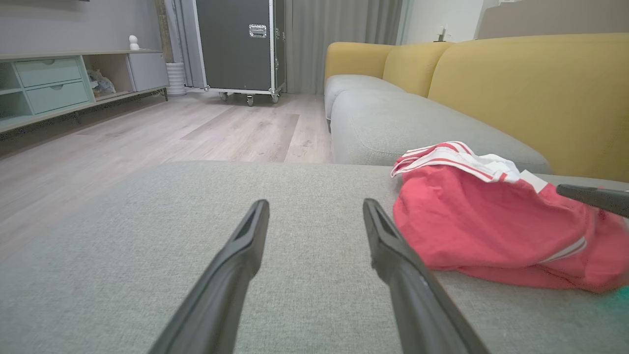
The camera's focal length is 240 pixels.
Question: distance from camera to the surface at (517, 247), in cm? A rough figure will do.
Answer: Around 19cm

Question: I'd like to know the distance between the surface at (126, 195) and the surface at (517, 247). Use cm. A rough figure will do.
Answer: Around 44cm

Question: How far from the camera would you say the surface at (89, 23) is, in cm? A rough figure will do.
Answer: Around 188cm

Question: Between the surface at (150, 57) and the surface at (360, 270), which is at greater depth?
Answer: The surface at (150, 57)

Question: Checking: how far is the surface at (126, 195) from my camera right now, in cm? A rough figure will do.
Answer: Around 32cm

Question: For this image, is the surface at (297, 295) less than 30cm away from the camera?
Answer: Yes

